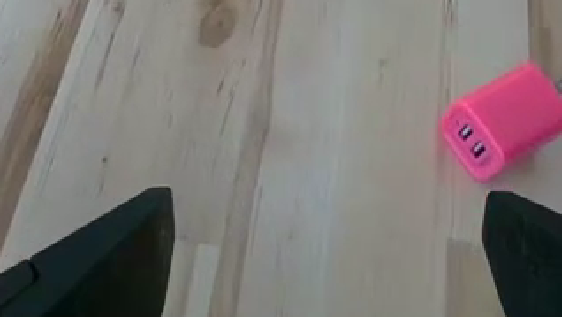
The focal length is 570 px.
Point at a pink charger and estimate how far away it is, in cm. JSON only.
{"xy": [506, 121], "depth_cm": 23.2}
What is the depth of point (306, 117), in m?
0.264
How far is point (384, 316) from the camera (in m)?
0.229
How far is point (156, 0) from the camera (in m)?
0.286
